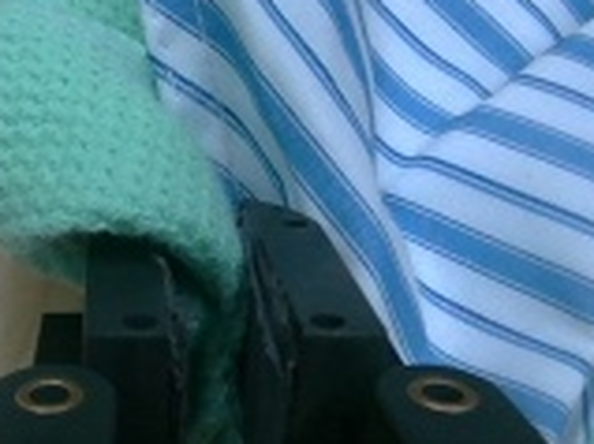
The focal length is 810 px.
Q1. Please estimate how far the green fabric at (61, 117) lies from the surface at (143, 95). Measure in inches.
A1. It comes to 0.4 inches.

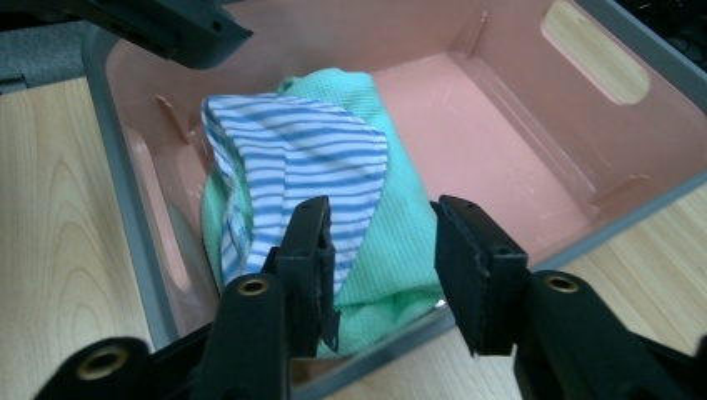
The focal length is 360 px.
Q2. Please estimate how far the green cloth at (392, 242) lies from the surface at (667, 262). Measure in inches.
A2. It comes to 7.4 inches.

